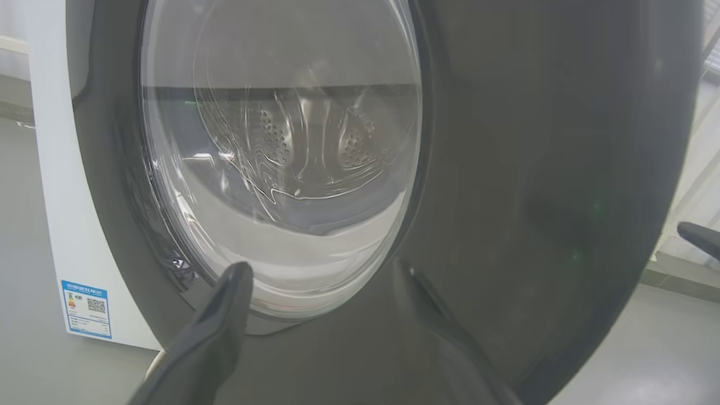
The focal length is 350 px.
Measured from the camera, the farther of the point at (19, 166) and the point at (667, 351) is the point at (667, 351).
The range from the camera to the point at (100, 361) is 512 mm.
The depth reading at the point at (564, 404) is 761 mm.
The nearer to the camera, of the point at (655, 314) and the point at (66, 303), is the point at (66, 303).
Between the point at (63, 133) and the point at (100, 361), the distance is 368 mm.
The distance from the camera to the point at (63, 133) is 382 mm.
